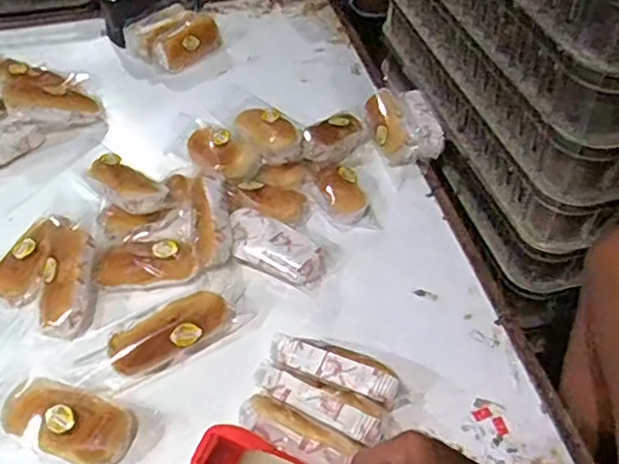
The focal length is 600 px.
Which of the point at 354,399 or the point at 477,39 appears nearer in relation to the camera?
the point at 354,399

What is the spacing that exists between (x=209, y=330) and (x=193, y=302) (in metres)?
0.039

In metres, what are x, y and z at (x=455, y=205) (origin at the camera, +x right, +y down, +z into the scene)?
(0.223, -0.041, 0.905)

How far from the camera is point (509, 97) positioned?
2.364 ft

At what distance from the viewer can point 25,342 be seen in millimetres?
755

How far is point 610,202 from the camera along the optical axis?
0.697m

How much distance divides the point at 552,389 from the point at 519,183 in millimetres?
255

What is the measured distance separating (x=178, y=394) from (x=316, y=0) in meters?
0.986

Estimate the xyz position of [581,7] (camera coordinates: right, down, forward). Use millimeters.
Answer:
(260, -214, 554)

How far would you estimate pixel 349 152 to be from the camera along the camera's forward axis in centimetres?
94.1

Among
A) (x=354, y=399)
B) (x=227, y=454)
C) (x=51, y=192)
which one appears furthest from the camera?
(x=51, y=192)

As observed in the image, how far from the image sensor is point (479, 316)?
2.524 feet

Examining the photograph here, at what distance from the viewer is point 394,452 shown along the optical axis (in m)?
0.438

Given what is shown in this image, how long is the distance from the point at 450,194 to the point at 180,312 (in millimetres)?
446

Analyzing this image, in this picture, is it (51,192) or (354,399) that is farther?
(51,192)

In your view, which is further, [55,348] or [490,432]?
[55,348]

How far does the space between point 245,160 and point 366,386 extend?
386 mm

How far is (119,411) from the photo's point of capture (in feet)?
2.248

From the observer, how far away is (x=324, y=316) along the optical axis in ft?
2.555

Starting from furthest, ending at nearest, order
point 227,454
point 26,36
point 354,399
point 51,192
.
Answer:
point 26,36
point 51,192
point 354,399
point 227,454

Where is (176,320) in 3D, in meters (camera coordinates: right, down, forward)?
(-0.154, 0.102, 0.702)

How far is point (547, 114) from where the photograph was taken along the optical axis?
64.5 centimetres

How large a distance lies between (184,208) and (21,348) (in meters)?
0.270
